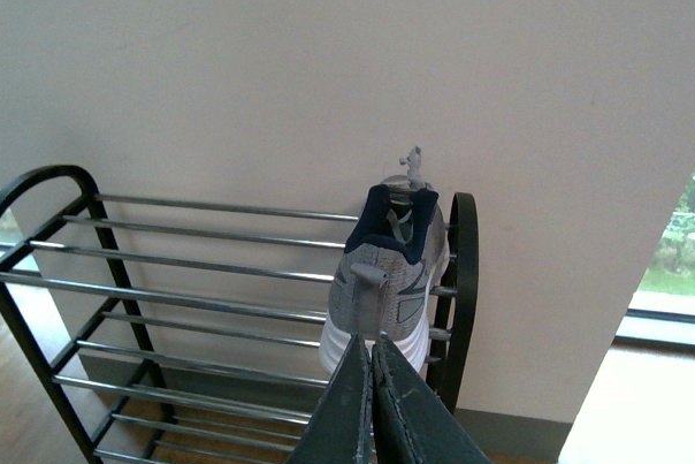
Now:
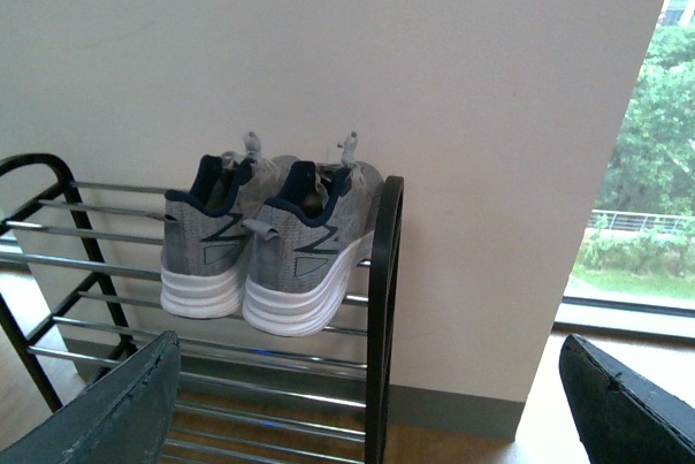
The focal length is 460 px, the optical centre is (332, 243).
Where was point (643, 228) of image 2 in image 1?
hidden
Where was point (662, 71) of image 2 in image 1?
hidden
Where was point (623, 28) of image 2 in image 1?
[635, 31]
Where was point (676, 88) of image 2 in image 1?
hidden
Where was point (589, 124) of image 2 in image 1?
[598, 132]
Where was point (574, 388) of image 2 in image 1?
on the gripper
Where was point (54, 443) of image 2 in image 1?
on the gripper
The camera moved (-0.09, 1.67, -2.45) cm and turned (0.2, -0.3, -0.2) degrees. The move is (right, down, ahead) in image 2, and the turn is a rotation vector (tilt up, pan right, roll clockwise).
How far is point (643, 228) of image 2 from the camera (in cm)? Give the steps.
In image 1: hidden, so can't triangulate
Depth ≈ 98.5 cm
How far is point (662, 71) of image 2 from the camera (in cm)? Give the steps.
In image 1: hidden, so can't triangulate
Depth ≈ 78.8 cm
